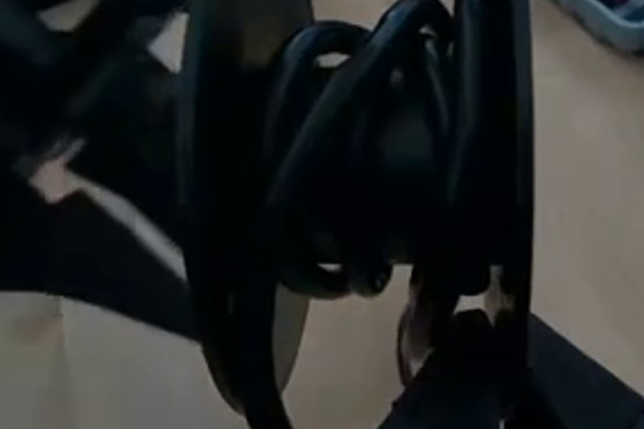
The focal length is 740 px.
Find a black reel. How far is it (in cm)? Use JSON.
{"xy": [358, 159], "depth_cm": 10.5}
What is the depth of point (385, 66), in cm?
10.5
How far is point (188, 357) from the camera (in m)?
0.32
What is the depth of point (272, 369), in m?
0.11
